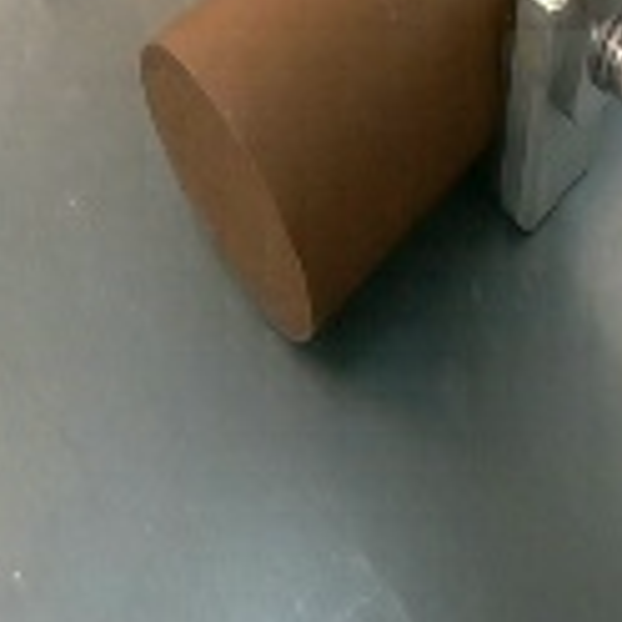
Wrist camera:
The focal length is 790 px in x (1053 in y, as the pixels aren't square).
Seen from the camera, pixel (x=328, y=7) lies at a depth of 11.0 cm.
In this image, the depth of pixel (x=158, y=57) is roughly 11.8 cm.
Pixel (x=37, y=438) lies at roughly 13.0 cm from the camera.
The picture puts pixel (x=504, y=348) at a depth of 12.6 cm.
